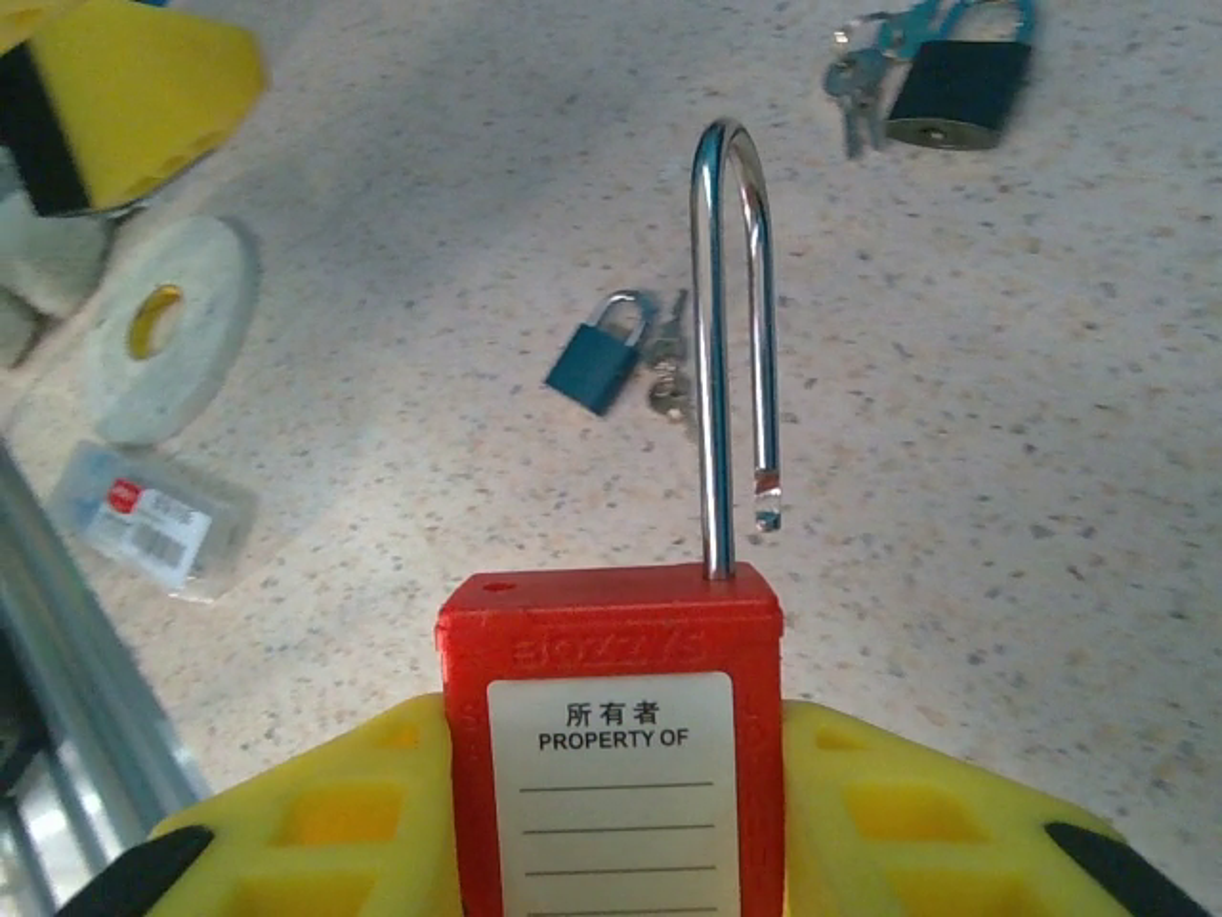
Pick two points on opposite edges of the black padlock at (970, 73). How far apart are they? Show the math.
Actual span ~ 3.2 cm
Edges: (919, 52), (1017, 93)
Apparent span = sqrt((1017 - 919)**2 + (93 - 52)**2) = 106 px
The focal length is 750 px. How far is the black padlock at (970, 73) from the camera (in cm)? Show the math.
Depth = focal length * actual span / apparent span = 750 * 3.2 / 106 = 22.6 cm
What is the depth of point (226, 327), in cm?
34.4
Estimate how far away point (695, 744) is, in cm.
7.9
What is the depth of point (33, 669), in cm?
34.9
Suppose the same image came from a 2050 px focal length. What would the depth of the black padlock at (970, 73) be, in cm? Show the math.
Depth = focal length * actual span / apparent span = 2050 * 3.2 / 106 = 61.9 cm
